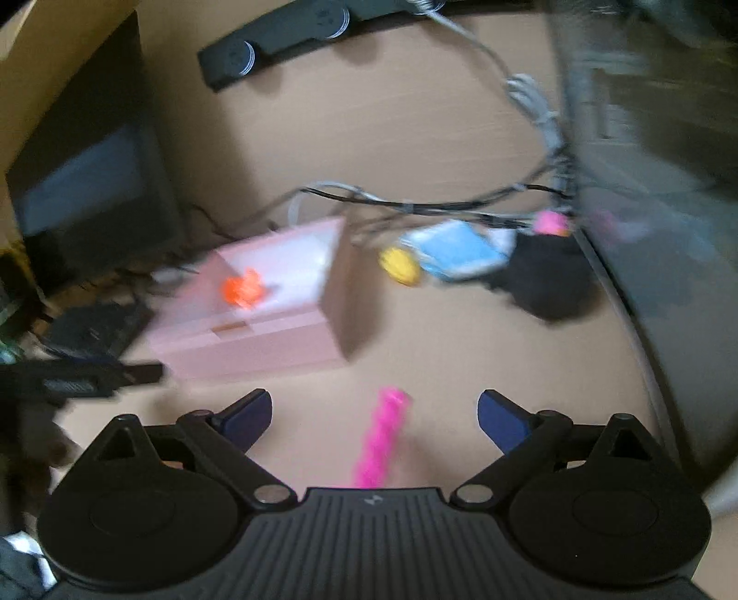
Prompt: The yellow toy at (399, 266) nearer to the lens than the box at (258, 323)? True or false?
Response: False.

Prompt: Could you figure out which of the point at (302, 476) and the point at (210, 493) is farther away?
Response: point at (302, 476)

Prompt: Is the point at (429, 201) nearer to the camera than the point at (421, 313), or the other way round?
Response: point at (421, 313)

Prompt: How far does the camera sit from the point at (568, 194) in metres? Round it.
Response: 0.37

Prompt: Distance of the point at (456, 346) from the lens in metres? Round it.
Response: 0.28

Prompt: How far apart are the box at (258, 323) and the yellow toy at (399, 266) in real space, point to point in metres? Round it.
Response: 0.17

